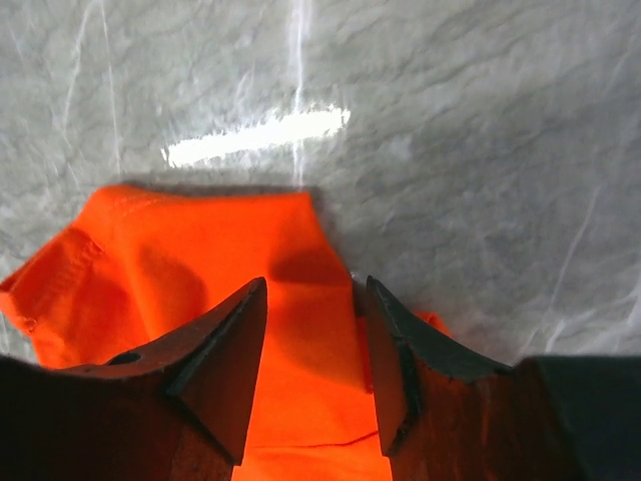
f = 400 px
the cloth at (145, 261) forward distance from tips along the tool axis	0.01 meters.
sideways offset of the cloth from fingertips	Left 0.07 meters.
